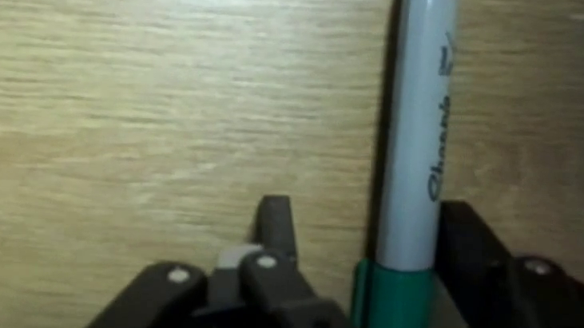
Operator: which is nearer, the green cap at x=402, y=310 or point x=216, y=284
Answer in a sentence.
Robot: Of the green cap at x=402, y=310 and point x=216, y=284, nearest the camera position is point x=216, y=284.
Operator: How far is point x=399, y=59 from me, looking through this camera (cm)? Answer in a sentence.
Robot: The distance between the lens and point x=399, y=59 is 17 centimeters.
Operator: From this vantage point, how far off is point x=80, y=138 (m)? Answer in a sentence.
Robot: The distance between the lens and point x=80, y=138 is 0.17 meters.
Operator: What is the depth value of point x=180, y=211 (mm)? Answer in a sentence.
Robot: In this image, the depth of point x=180, y=211 is roughly 172 millimeters.
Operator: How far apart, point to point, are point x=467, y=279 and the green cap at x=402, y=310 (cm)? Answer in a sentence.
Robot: The Euclidean distance from point x=467, y=279 to the green cap at x=402, y=310 measures 3 centimeters.
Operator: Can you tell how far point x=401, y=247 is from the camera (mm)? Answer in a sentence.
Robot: Seen from the camera, point x=401, y=247 lies at a depth of 167 millimeters.
